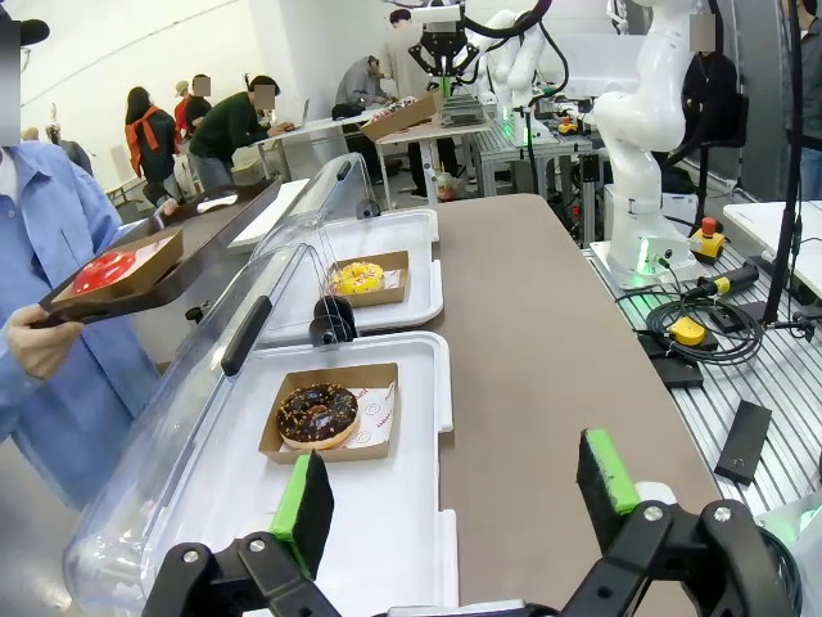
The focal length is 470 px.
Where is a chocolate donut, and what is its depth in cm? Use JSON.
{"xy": [317, 414], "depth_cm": 49.4}
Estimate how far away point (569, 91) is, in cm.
230.4
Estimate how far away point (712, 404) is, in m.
0.614
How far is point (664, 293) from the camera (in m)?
0.881
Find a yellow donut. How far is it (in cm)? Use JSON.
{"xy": [361, 277], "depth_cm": 75.5}
